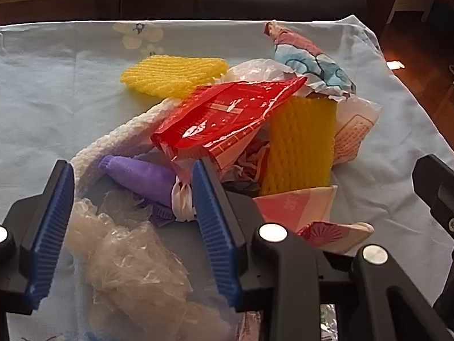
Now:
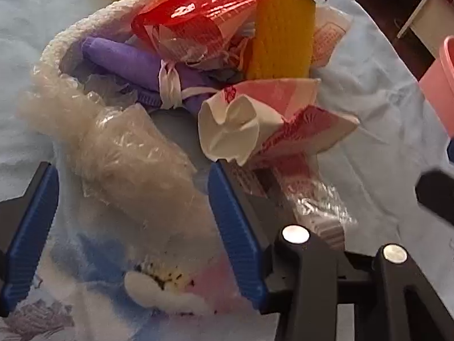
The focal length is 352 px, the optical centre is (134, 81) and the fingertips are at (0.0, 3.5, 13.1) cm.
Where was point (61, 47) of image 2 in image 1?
[81, 164]
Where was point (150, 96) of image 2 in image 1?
[164, 210]
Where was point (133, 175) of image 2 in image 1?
[130, 292]
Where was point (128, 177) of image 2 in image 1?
[126, 293]
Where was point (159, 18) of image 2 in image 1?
[172, 138]
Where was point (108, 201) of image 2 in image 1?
[113, 308]
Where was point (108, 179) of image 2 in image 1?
[112, 292]
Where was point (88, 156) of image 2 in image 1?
[94, 272]
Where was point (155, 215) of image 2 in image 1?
[151, 325]
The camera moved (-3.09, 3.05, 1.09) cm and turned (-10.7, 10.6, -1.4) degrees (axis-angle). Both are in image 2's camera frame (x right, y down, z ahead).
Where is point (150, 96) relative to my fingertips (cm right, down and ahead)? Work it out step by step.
Match in image 1: (164, 210)
Lens distortion: small
Without the rotation = (164, 210) rotated by (10.7, -10.6, 1.4) degrees = (96, 139)
Disparity in x = 96 - 150 = -54 px
Pixels from centre = 96 - 134 = -38 px
Depth = (focal length · move right - pixels from centre · move ahead) / disparity = (352 · (-3.09) - (-38) · 1.09) / (-54) = (-1087.68 - (-41.42)) / (-54) = -1046.26 / (-54) = 19.4 cm
Right of the camera = (x - centre x) · depth / focal length = (150 - 134) · 19.4 / 352 = 0.9 cm
Down from the camera = (y - centre y) · depth / focal length = (96 - 81) · 19.4 / 352 = 0.8 cm
From the fingertips = (right, down, depth) - fingertips = (0.9, 0.8, 19.4) - (0.0, 3.5, 13.1) = (0.9, -2.7, 6.3) cm
Between the fingers? no
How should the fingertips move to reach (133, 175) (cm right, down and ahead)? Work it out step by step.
Match in image 1: (130, 292)
Lens distortion: large, but it mostly cancels out here
Without the rotation = (130, 292) rotated by (10.7, -10.6, 1.4) degrees = (63, 213)
Disparity in x = 63 - 133 = -70 px
Pixels from centre = 63 - 134 = -71 px
Depth = (focal length · move right - pixels from centre · move ahead) / disparity = (352 · (-3.09) - (-71) · 1.09) / (-70) = (-1087.68 - (-77.39)) / (-70) = -1010.29 / (-70) = 14.4 cm
Right of the camera = (x - centre x) · depth / focal length = (133 - 134) · 14.4 / 352 = 0.0 cm
Down from the camera = (y - centre y) · depth / focal length = (175 - 81) · 14.4 / 352 = 3.8 cm
From the fingertips = (right, down, depth) - fingertips = (0.0, 3.8, 14.4) - (0.0, 3.5, 13.1) = (0.0, 0.3, 1.3) cm
Between the fingers? maybe
